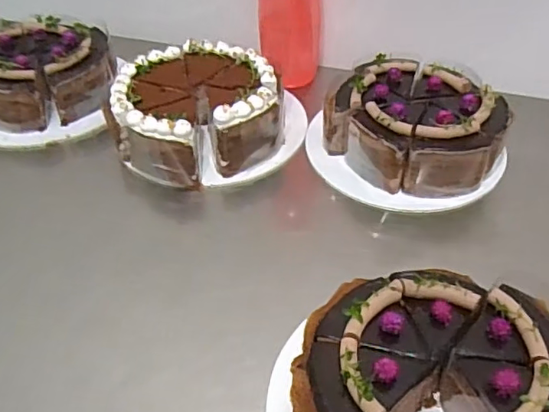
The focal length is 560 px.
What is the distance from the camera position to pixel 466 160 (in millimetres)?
515

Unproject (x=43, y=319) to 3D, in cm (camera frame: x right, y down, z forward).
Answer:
(-18.1, 8.9, 44.9)

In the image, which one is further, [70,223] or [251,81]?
[251,81]

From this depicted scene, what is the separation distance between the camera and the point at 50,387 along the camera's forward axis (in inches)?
16.16

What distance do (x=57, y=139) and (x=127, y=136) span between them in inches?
4.66

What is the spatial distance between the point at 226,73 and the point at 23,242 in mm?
271

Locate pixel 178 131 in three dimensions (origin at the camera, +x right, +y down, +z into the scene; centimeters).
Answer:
(-9.1, -7.1, 53.5)

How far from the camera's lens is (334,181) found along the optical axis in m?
0.57

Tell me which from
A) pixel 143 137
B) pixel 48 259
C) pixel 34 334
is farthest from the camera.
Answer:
pixel 143 137

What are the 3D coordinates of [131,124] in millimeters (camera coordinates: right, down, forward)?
(-138, -79, 549)

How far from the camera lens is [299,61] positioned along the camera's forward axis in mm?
691

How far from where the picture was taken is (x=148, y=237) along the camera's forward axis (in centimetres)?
52.8

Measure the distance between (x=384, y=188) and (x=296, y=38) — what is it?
0.24 meters

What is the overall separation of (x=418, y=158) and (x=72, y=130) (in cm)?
38.8

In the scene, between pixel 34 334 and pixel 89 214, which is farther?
pixel 89 214

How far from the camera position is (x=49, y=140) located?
0.63 m

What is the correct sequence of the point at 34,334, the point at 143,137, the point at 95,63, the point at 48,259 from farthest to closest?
1. the point at 95,63
2. the point at 143,137
3. the point at 48,259
4. the point at 34,334

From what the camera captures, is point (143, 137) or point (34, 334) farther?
point (143, 137)

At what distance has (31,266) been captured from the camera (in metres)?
0.49

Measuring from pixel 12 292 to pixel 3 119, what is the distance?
0.827 feet

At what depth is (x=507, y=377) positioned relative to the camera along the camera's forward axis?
33.3 centimetres

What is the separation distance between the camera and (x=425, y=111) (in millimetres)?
548

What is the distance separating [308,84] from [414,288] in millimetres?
397
